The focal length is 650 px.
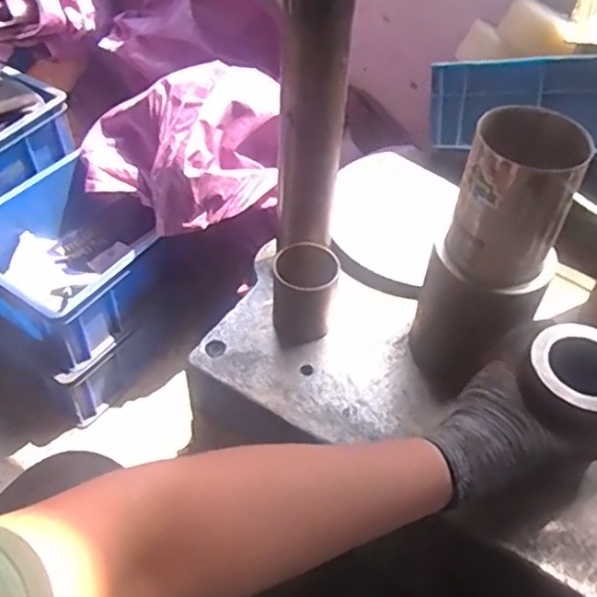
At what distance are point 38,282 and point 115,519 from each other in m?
0.85

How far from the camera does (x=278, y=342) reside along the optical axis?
28.27 inches

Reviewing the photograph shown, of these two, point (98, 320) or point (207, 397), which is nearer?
point (207, 397)

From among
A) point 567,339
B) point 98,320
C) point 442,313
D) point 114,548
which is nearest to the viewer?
point 114,548

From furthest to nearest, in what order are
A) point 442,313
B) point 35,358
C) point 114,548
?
point 35,358, point 442,313, point 114,548

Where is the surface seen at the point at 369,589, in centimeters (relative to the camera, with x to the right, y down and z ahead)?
(9.1, 37.4, 87.1)

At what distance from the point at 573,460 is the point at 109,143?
0.88 m

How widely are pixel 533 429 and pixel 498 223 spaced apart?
166mm

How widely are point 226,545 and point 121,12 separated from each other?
1103mm

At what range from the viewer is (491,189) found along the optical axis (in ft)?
1.71

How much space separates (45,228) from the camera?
1.16 m

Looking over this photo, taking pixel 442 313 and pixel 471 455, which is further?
pixel 442 313

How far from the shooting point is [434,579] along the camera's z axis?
0.87m

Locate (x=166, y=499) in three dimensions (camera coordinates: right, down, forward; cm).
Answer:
(-8.1, 12.2, 40.4)

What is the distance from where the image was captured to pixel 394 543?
2.870 ft

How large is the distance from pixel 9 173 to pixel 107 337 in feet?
1.13

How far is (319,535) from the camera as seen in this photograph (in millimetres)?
457

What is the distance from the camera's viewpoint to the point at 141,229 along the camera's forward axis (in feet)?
3.86

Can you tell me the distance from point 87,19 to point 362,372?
90.4 centimetres

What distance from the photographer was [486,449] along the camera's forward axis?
51.8cm

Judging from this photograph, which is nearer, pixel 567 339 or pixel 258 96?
pixel 567 339

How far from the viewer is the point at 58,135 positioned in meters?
1.14

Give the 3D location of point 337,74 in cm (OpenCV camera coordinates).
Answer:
(3.5, -20.5, 58.3)
